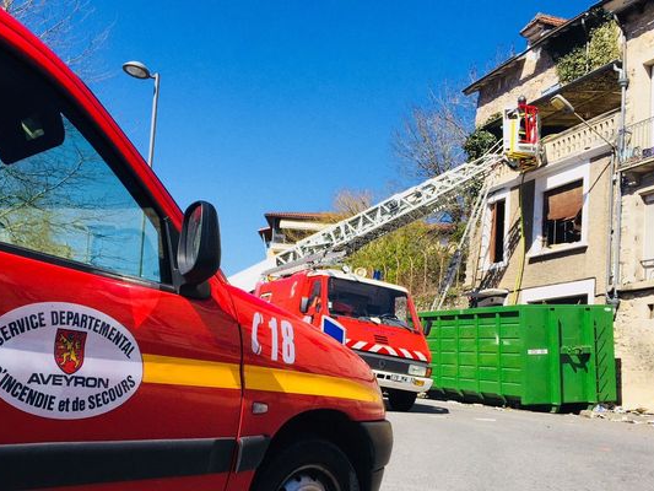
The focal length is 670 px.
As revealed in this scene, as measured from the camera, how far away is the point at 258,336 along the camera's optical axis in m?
2.86

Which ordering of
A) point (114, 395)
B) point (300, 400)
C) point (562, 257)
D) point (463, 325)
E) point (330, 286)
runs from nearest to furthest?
point (114, 395), point (300, 400), point (330, 286), point (463, 325), point (562, 257)

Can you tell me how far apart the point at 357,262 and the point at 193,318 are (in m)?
26.7

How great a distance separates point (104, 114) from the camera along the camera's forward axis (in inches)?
98.0

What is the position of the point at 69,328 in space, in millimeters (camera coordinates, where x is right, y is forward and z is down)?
(-852, 2191, 274)

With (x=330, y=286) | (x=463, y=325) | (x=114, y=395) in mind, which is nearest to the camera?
(x=114, y=395)

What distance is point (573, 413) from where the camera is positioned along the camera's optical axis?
13.6 meters

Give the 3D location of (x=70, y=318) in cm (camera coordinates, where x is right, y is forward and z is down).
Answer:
(-85, 219, 24)

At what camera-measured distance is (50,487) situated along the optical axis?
209 centimetres

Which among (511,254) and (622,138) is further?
(511,254)

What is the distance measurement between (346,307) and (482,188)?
13.6 meters

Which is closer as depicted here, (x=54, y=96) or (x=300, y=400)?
(x=54, y=96)

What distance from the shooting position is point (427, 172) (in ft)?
106

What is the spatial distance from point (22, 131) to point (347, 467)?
2072 mm

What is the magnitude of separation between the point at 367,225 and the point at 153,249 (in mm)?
18597

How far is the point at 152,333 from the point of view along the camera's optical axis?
2410 millimetres

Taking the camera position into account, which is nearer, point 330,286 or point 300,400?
point 300,400

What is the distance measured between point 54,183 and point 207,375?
92cm

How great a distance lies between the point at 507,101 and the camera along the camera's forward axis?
2421cm

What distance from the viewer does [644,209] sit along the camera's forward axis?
52.9 feet

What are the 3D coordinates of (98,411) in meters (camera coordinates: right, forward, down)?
(-0.77, 2.24, 0.56)

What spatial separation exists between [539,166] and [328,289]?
11.5 meters

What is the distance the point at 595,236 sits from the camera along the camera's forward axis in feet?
57.0
